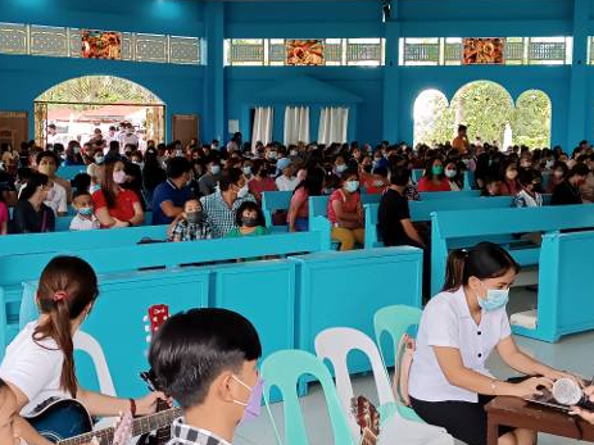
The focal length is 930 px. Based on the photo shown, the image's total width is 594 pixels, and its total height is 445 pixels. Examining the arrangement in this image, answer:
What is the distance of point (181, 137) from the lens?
22.2 m

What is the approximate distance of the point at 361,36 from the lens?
22266 millimetres

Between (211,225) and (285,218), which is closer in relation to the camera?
(211,225)

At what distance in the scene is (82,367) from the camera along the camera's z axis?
474 cm

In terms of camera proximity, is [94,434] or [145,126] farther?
[145,126]

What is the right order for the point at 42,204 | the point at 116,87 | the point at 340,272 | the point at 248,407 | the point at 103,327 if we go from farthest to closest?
the point at 116,87, the point at 42,204, the point at 340,272, the point at 103,327, the point at 248,407

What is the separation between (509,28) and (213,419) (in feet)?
68.6

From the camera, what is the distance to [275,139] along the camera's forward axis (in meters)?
22.3

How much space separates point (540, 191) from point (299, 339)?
7.58 meters

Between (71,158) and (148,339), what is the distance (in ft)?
36.5

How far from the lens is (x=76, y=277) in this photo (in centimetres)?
314

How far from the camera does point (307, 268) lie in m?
5.50

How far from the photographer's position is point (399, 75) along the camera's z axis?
22.2m

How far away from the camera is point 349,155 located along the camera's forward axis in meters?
14.1

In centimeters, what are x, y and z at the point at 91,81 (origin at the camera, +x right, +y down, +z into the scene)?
(-483, -331, 2194)

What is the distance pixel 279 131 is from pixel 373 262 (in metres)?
16.7

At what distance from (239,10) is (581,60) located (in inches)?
318

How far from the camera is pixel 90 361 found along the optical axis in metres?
4.75

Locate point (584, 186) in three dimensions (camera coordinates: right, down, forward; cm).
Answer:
(348, -43, 1127)

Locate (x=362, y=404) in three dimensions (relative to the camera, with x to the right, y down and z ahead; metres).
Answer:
(0.16, 0.45, 2.26)

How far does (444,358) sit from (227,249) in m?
2.19

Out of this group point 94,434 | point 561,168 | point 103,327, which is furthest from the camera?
point 561,168
